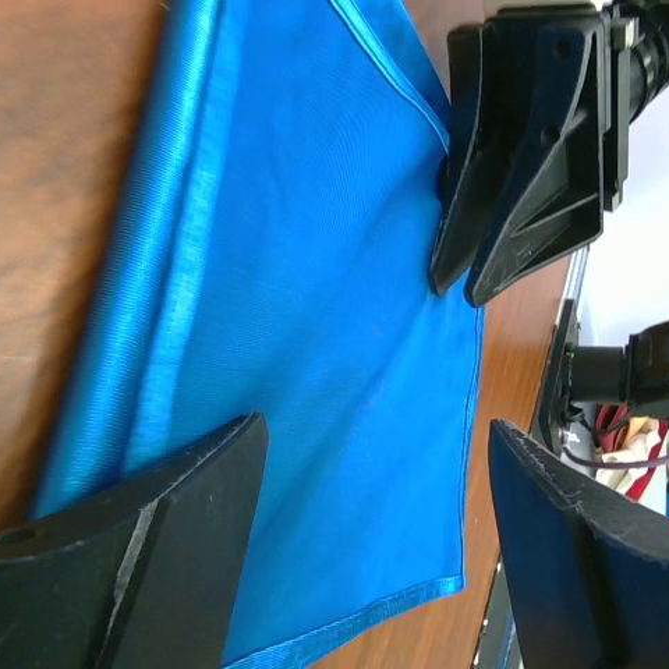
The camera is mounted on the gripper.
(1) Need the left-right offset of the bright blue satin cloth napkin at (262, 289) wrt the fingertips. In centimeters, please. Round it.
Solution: Left by 3 cm
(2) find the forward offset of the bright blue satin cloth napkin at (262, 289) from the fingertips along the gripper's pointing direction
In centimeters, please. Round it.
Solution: 3 cm
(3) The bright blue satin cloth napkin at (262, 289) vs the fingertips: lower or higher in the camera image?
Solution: Higher
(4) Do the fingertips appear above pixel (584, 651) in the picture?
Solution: Yes
